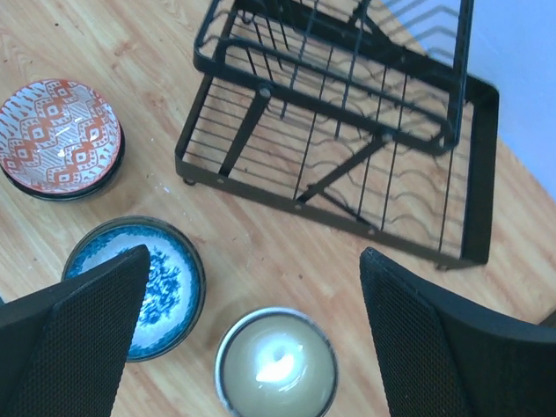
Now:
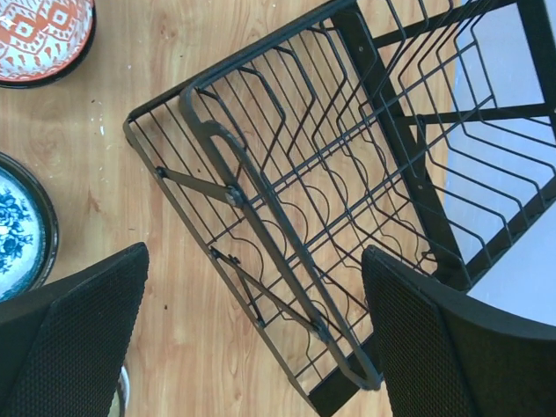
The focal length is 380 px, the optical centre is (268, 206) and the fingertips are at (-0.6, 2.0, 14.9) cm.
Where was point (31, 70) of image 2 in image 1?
[99, 173]
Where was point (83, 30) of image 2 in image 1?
[113, 127]
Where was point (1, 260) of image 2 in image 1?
[170, 298]
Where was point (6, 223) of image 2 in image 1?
[156, 274]
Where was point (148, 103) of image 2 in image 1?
[179, 143]
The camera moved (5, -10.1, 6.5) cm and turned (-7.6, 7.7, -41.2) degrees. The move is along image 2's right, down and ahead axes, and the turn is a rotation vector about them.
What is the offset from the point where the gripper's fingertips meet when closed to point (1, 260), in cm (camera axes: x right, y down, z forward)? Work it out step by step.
Same point in image 1: (170, 298)
Lens distortion: small
With the camera's turn undone = (170, 298) rotated by (7.6, -7.7, 41.2) degrees = (98, 145)
Shift in y = 145 - 260 = -115 px
Pixels from centre = 145 - 206 = -61 px
Depth = (focal length * move down - pixels from centre * move ahead) / shift = (380 * (-10.1) - (-61) * 6.5) / (-115) = (-3838 - (-396.5)) / (-115) = -3441.5 / (-115) = 29.9 cm
Right of the camera ≈ -21.3 cm
Down from the camera ≈ 4.4 cm
Offset = (right, down, depth) - fingertips = (-21.3, 4.4, 29.9) - (-0.6, 2.0, 14.9) = (-20.7, 2.4, 15.0) cm
Between the fingers? no
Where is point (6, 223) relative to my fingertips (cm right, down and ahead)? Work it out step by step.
Same point in image 1: (156, 274)
Lens distortion: small
With the camera's turn undone = (156, 274) rotated by (7.6, -7.7, 41.2) degrees = (101, 116)
Shift in y = 116 - 223 = -107 px
Pixels from centre = 116 - 206 = -90 px
Depth = (focal length * move down - pixels from centre * move ahead) / shift = (380 * (-10.1) - (-90) * 6.5) / (-107) = (-3838 - (-585)) / (-107) = -3253 / (-107) = 30.4 cm
Right of the camera ≈ -21.2 cm
Down from the camera ≈ 1.4 cm
Offset = (right, down, depth) - fingertips = (-21.2, 1.4, 30.4) - (-0.6, 2.0, 14.9) = (-20.6, -0.6, 15.5) cm
Between the fingers? no
